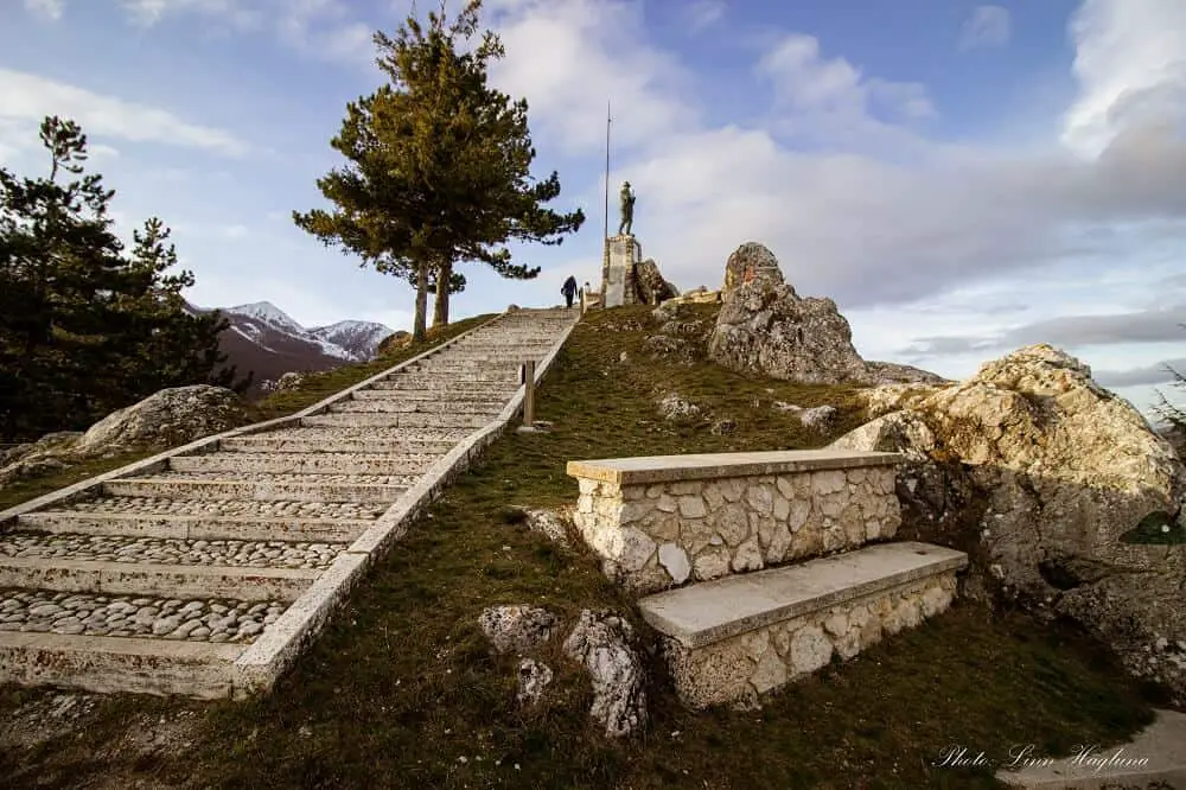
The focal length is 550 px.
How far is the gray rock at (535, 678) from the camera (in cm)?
378.3
